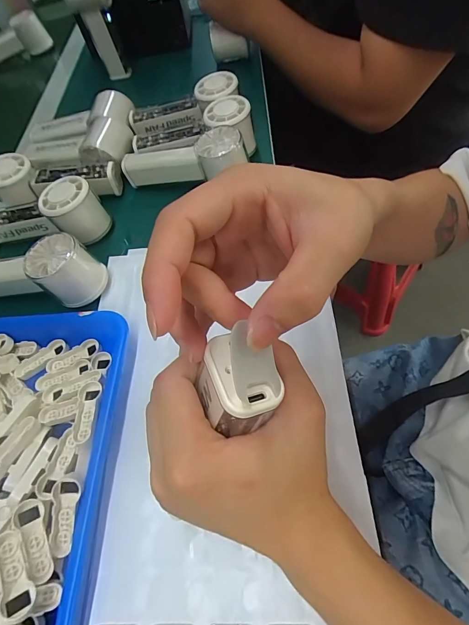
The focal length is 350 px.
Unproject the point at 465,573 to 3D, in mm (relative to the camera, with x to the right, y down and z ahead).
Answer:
(213, 239, 329)

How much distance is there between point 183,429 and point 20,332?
26.7 cm

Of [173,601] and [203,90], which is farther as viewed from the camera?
[203,90]

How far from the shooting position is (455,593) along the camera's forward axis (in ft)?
1.117

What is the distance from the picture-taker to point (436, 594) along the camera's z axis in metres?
0.341

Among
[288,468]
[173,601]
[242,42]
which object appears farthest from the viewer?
[242,42]

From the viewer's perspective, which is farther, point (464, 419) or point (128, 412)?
point (464, 419)

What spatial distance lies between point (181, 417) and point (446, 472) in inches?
13.88

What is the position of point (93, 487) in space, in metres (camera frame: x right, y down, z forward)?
(-0.103, 0.128, 0.265)

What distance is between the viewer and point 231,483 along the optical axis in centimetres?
15.3

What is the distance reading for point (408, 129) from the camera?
1.724 feet

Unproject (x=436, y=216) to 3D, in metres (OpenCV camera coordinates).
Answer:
(0.165, -0.079, 0.275)

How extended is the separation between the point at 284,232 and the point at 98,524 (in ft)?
0.822

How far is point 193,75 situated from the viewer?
63.1 cm

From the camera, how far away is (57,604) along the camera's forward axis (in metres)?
0.239

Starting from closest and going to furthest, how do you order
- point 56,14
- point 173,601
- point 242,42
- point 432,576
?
1. point 173,601
2. point 432,576
3. point 242,42
4. point 56,14

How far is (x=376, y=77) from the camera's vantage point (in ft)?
1.266

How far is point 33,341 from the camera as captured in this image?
0.348 metres

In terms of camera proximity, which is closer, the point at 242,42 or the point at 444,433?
the point at 444,433

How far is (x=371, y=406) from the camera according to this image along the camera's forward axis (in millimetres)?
441

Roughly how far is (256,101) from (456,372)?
17.92 inches

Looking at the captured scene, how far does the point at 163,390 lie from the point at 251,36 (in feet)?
1.960

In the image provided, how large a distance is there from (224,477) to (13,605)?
0.184 meters
